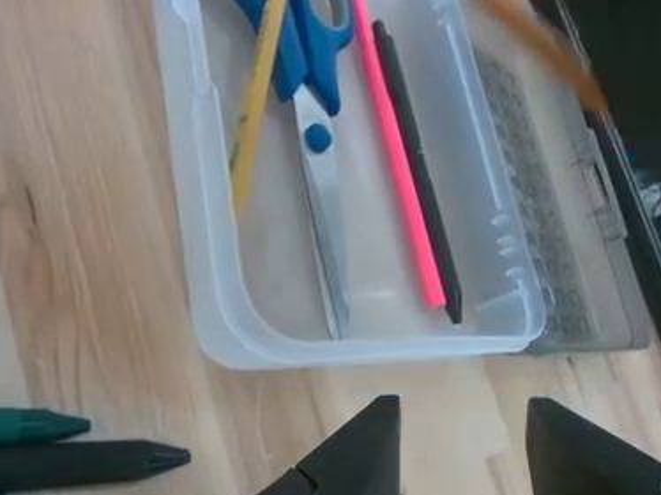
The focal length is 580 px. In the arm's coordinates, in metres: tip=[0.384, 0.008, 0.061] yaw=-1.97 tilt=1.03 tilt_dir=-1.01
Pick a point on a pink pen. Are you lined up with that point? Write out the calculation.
Pink pen: at (402, 158)
Spot straight below the gripper: (247, 469)
Gap right in the image ≈ 0.048 m
Gap up in the image ≈ 0.134 m
Image right, in the arm's axes = (cos(yaw), sin(yaw)) = (cos(-1.97), sin(-1.97)) = (-0.389, -0.921)
Image up, in the arm's axes = (-sin(yaw), cos(yaw)) = (0.921, -0.389)
Move = gap right * image right + gap up * image up = 0.048 * (-0.389, -0.921) + 0.134 * (0.921, -0.389) = (0.105, -0.096) m
Goal = tip + move = (0.384, 0.008) + (0.105, -0.096) = (0.489, -0.088) m
Distance to move = sqrt(0.105^2 + (-0.096)^2) = 0.142 m
Lined up (within 0.02 m)? 0.142 >= 0.02, so no
